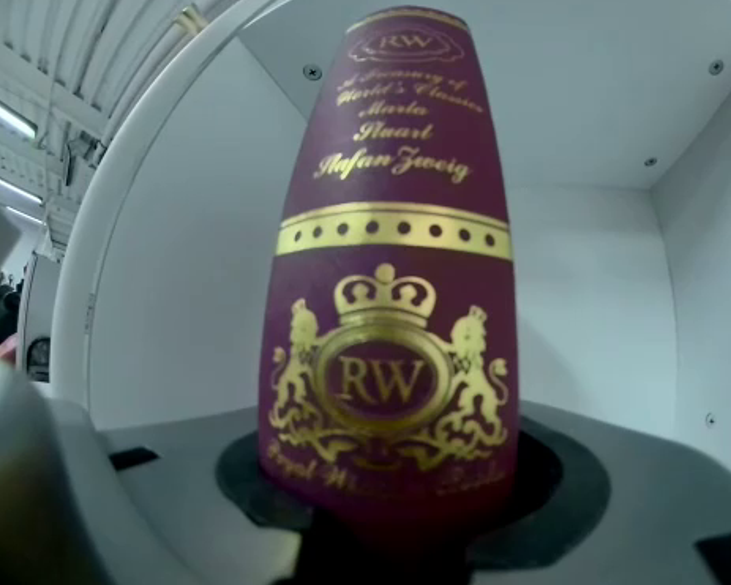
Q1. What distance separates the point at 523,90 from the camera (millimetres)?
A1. Somewhere near 118 mm.

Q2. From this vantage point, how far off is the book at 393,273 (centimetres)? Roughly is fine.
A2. Around 5 cm.

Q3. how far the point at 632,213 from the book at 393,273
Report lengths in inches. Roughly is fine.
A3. Around 12 in.

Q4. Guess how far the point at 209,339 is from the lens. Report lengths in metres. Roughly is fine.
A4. It's about 0.14 m away.

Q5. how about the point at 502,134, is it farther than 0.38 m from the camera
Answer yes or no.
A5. No

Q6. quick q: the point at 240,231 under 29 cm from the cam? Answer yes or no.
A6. Yes

